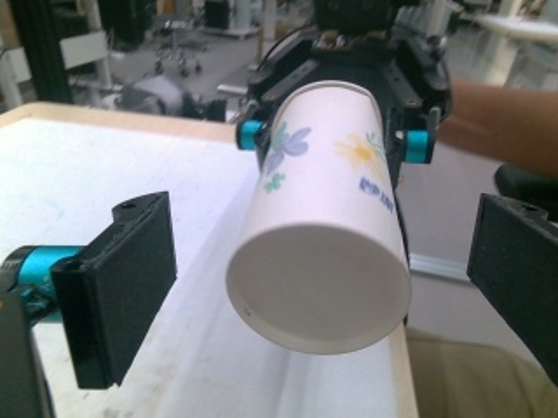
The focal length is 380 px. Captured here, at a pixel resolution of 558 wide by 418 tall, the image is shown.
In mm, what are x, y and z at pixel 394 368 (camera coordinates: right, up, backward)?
(78, -107, -251)

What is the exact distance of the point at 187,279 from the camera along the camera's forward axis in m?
0.305

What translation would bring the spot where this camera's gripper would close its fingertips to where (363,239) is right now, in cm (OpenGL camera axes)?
(0.6, 0.1, 3.1)

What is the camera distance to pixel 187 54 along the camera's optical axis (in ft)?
11.798

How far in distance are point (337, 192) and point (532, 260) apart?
0.144 ft

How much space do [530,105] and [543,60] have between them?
3119mm

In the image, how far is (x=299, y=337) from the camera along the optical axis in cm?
9.3

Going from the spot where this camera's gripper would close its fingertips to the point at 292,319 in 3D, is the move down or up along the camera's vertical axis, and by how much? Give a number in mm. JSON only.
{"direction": "down", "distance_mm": 19}

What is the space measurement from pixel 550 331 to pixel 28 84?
2.679 m

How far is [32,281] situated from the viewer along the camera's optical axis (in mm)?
75

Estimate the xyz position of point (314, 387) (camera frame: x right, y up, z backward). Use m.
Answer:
(0.022, -0.112, -0.235)

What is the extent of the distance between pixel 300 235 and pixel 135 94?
6.768ft

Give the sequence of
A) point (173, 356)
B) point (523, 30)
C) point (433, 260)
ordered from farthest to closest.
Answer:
point (523, 30) → point (433, 260) → point (173, 356)

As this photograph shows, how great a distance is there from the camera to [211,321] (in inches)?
10.70

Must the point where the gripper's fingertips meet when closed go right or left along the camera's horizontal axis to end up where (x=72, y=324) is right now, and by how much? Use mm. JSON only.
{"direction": "left", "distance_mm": 50}

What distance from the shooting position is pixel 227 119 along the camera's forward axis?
2099 millimetres

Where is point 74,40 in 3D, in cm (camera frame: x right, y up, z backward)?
(-115.1, 94.6, -213.7)

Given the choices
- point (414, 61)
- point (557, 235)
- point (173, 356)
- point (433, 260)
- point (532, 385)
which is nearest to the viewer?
point (557, 235)

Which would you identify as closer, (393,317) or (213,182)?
(393,317)

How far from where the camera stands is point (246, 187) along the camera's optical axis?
1.421ft

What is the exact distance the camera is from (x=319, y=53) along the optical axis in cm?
22.4

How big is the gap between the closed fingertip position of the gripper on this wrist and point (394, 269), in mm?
33

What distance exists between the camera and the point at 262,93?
0.725ft

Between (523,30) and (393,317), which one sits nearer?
(393,317)

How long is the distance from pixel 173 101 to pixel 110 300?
1980mm

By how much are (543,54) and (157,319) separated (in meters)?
3.460
